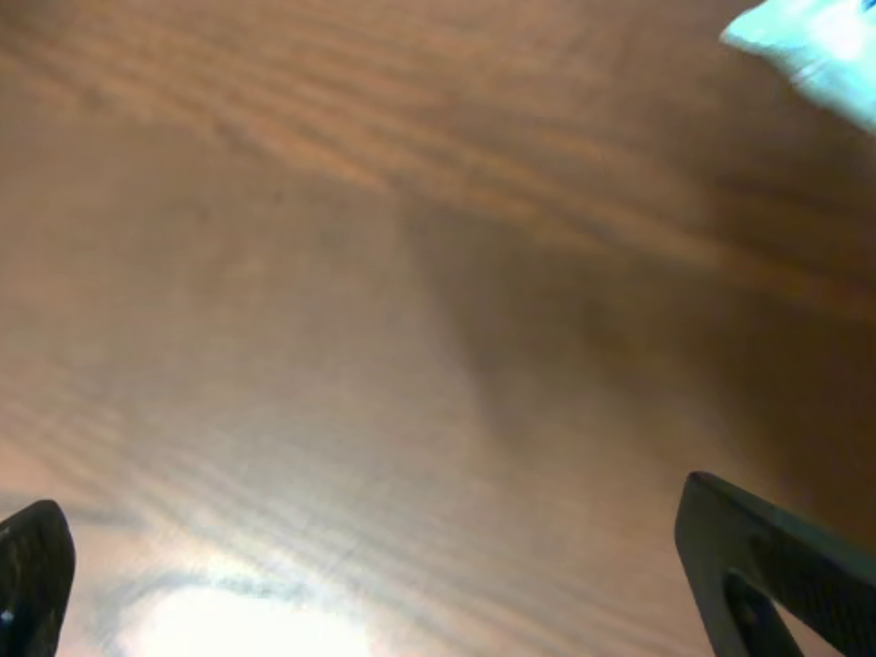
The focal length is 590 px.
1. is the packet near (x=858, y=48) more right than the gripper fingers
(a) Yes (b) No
a
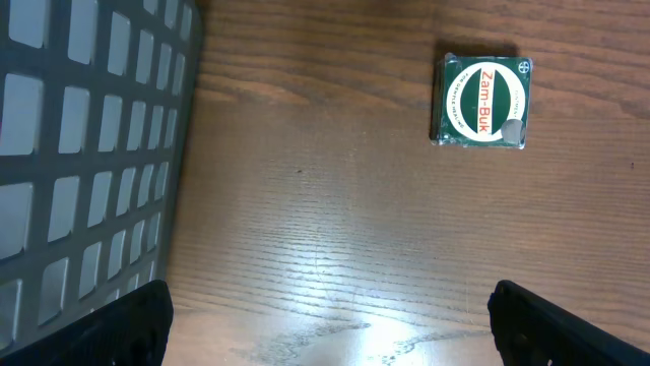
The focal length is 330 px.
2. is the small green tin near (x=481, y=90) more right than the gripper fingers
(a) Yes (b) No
a
